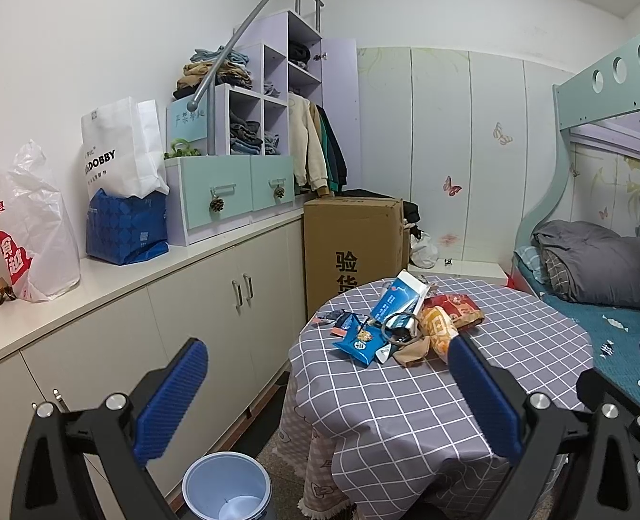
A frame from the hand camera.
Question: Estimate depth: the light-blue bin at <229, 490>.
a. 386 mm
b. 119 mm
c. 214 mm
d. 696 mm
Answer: d

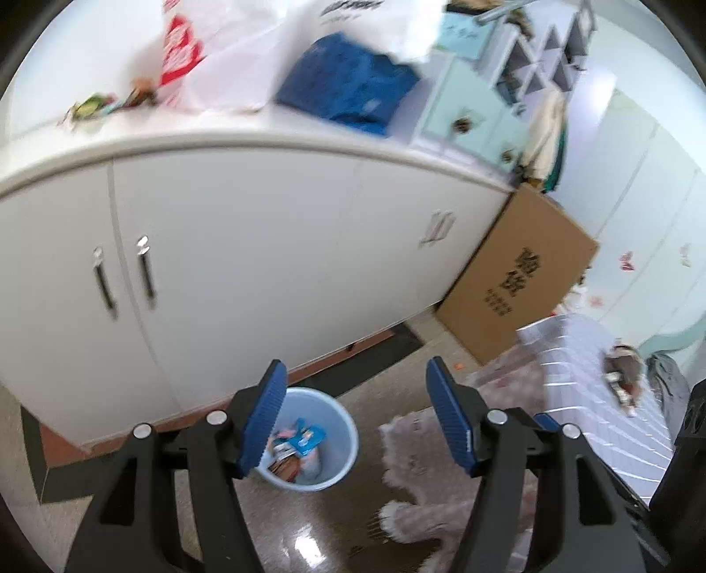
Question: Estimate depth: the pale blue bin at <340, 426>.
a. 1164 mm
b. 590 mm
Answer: b

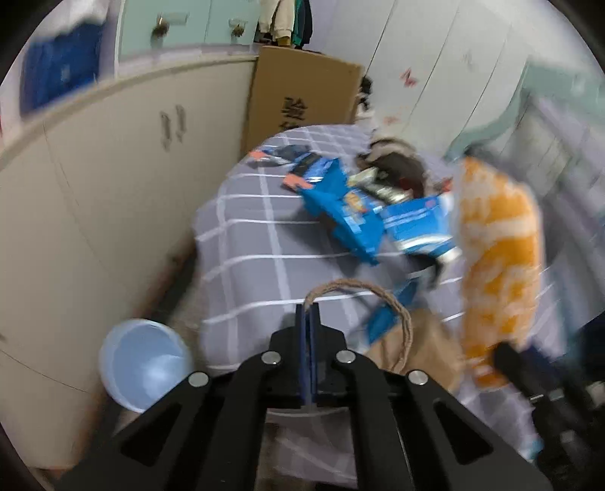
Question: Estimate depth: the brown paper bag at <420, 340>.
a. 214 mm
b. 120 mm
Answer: b

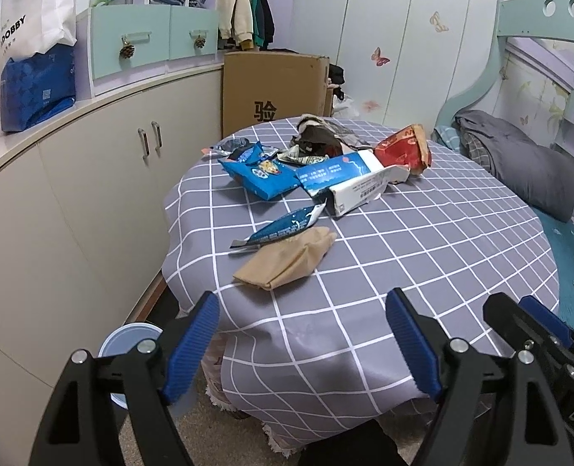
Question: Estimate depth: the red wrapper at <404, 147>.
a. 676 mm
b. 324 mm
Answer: b

